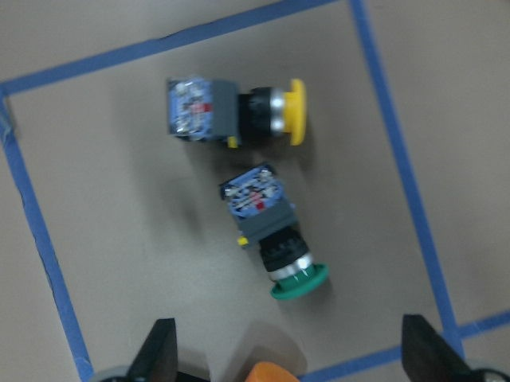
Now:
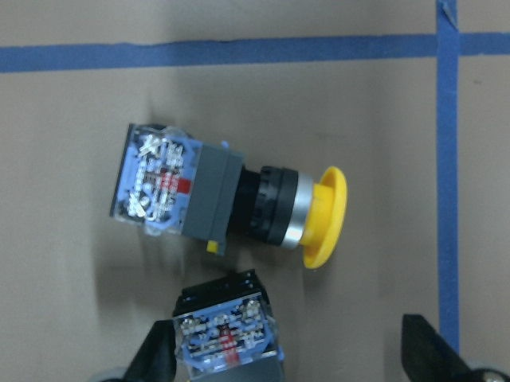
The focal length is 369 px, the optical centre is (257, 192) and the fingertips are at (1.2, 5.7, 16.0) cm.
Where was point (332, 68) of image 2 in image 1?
[280, 23]
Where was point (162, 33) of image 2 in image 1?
[169, 27]
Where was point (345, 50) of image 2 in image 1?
[285, 9]
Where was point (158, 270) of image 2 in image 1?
[205, 175]
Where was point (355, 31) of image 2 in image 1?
out of view
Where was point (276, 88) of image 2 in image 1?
[247, 43]
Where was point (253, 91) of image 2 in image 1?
[235, 48]
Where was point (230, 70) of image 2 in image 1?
[217, 39]
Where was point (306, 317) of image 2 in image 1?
[307, 191]
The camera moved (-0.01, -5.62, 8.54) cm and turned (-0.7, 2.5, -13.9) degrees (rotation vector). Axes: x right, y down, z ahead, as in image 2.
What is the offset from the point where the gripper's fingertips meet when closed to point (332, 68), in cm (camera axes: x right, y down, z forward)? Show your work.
In image 1: (280, 23)
Lens distortion: small
Corrected for the turn = (280, 23) rotated by (0.7, -2.5, 13.9) degrees = (305, 27)
Shift in y = 27 - 68 = -41 px
Pixels from centre = 27 - 192 = -165 px
Depth = (focal length × move down - pixels from centre × move ahead) / shift = (369 × (-5.62) - (-165) × 8.54) / (-41) = (-2073.78 - (-1409.1)) / (-41) = -664.68 / (-41) = 16.2 cm
Right of the camera = (x - centre x) × depth / focal length = (332 - 257) × 16.2 / 369 = 3.3 cm
Down from the camera = (y - centre y) × depth / focal length = (68 - 192) × 16.2 / 369 = -5.4 cm
Offset = (right, down, depth) - fingertips = (3.3, -5.4, 16.2) - (1.2, 5.7, 16.0) = (2.1, -11.1, 0.2) cm
Would closing now pinch that exact spot? no
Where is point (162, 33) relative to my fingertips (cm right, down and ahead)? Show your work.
In image 1: (169, 27)
Lens distortion: small
Corrected for the turn = (169, 27) rotated by (0.7, -2.5, 13.9) degrees = (195, 2)
Shift in x = 195 - 162 = 33 px
Pixels from centre = 195 - 257 = -62 px
Depth = (focal length × move right - pixels from centre × move ahead) / shift = (369 × (-0.01) - (-62) × 8.54) / 33 = (-3.69 - (-529.48)) / 33 = 525.79 / 33 = 15.9 cm
Right of the camera = (x - centre x) × depth / focal length = (162 - 257) × 15.9 / 369 = -4.1 cm
Down from the camera = (y - centre y) × depth / focal length = (33 - 192) × 15.9 / 369 = -6.9 cm
Offset = (right, down, depth) - fingertips = (-4.1, -6.9, 15.9) - (1.2, 5.7, 16.0) = (-5.3, -12.6, -0.1) cm
Would closing now pinch that exact spot? no
